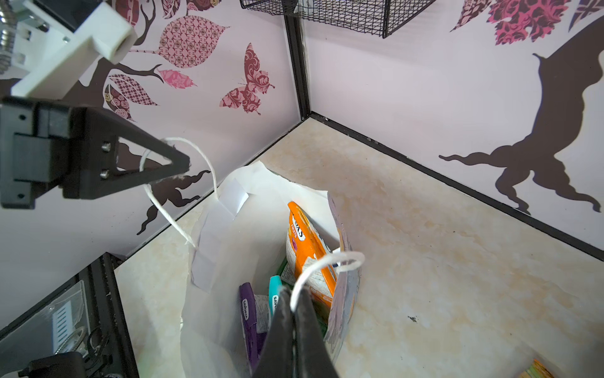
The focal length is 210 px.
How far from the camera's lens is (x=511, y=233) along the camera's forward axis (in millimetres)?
412

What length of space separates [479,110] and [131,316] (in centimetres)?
81.5

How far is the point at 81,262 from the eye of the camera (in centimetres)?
53.4

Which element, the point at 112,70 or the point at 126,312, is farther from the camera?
the point at 126,312

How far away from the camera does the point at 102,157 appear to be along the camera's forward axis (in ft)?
0.55

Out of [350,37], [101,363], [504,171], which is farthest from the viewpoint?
[350,37]

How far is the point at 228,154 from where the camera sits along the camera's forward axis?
680 millimetres

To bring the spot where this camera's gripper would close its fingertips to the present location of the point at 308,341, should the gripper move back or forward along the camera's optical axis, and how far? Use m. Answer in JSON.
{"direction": "back", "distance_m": 0.030}

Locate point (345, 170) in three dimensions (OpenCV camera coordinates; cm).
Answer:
(14.4, -2.4, 58.3)

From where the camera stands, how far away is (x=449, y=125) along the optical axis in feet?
1.55

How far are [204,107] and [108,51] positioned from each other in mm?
421

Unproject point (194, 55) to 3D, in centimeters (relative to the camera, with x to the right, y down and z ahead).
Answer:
(-23.0, -27.0, 49.3)

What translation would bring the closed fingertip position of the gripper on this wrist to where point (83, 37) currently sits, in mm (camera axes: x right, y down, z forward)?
(-148, -145, 56)

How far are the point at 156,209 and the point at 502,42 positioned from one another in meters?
0.83

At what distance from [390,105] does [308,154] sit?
253 millimetres

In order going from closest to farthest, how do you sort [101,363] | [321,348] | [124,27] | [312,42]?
[321,348]
[124,27]
[101,363]
[312,42]

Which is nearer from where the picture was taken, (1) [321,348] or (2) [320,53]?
(1) [321,348]

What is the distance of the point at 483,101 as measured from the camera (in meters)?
0.41

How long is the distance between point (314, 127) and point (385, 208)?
355 mm

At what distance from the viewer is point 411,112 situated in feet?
1.71

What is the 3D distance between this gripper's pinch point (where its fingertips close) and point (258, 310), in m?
0.21

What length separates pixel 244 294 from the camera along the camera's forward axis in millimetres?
283

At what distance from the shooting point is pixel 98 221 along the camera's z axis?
519 mm

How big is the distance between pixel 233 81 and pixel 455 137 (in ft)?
1.86

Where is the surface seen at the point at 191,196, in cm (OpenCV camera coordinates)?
(-31.7, 5.0, 66.1)

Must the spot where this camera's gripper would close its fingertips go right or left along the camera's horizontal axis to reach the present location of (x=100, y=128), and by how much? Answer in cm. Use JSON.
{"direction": "left", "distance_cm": 14.8}

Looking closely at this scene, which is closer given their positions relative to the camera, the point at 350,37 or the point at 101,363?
the point at 101,363
